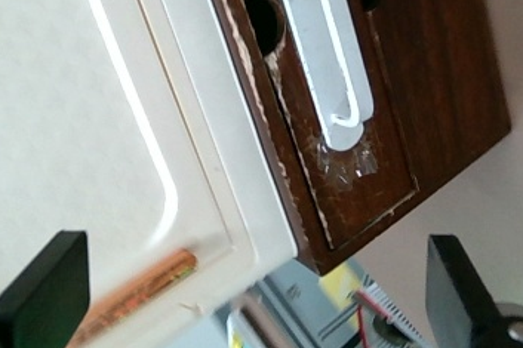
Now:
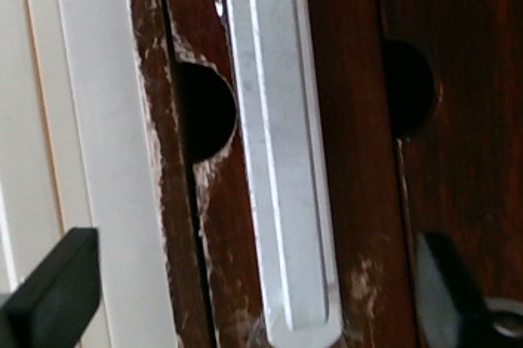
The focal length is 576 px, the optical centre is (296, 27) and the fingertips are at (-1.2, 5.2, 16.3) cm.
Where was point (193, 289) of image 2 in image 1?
[282, 132]
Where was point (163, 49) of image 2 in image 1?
out of view
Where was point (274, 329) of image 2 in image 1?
[331, 138]
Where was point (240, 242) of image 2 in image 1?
[302, 95]
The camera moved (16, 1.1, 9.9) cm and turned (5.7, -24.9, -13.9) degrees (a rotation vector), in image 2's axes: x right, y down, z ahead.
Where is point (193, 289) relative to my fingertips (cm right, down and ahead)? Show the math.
In image 1: (282, 132)
Lens distortion: small
Corrected for the turn = (282, 132) rotated by (-5.7, 24.9, 13.9) degrees = (510, 229)
Parallax in x = 510 - 193 = 317 px
Pixels from centre = 510 - 296 = 214 px
Depth = (focal length · move right - pixels from centre · move ahead) / parallax = (576 · 16 - 214 · 9.9) / 317 = (9216 - 2118.6) / 317 = 7097.4 / 317 = 22.4 cm
Right of the camera = (x - centre x) · depth / focal length = (193 - 296) · 22.4 / 576 = -4.0 cm
Down from the camera = (y - centre y) · depth / focal length = (289 - 27) · 22.4 / 576 = 10.2 cm
From the fingertips = (right, down, depth) - fingertips = (-4.0, 10.2, 22.4) - (-1.2, 5.2, 16.3) = (-2.8, 5.0, 6.1) cm
If I closed now, would that point be between the fingertips? no
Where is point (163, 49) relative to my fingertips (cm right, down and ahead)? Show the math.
In image 1: out of view, so can't triangulate
Depth ≈ 21.7 cm
Right of the camera = (x - centre x) · depth / focal length = (163 - 296) · 21.7 / 576 = -5.0 cm
Down from the camera = (y - centre y) · depth / focal length = (49 - 27) · 21.7 / 576 = 0.8 cm
From the fingertips = (right, down, depth) - fingertips = (-5.0, 0.8, 21.7) - (-1.2, 5.2, 16.3) = (-3.8, -4.4, 5.4) cm
If I closed now, would that point be between the fingertips? no
